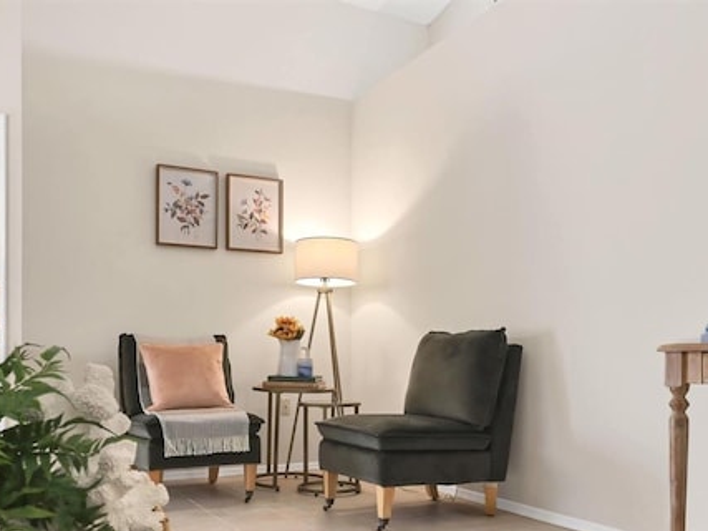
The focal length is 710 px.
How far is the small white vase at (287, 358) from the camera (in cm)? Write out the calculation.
Edges: (289, 339), (288, 377)
Actual size ≈ 23.3 cm
Size in the image = sqrt((289 - 288)^2 + (377 - 339)^2) = 38 px
Depth = focal length * actual size / size in the image = 710 * 23.3 / 38 = 435.3 cm
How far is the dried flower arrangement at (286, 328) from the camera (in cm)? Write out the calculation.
Edges: (269, 330), (305, 330)
Actual size ≈ 22.2 cm
Size in the image = 305 - 269 = 36 px
Depth = focal length * actual size / size in the image = 710 * 22.2 / 36 = 437.8 cm
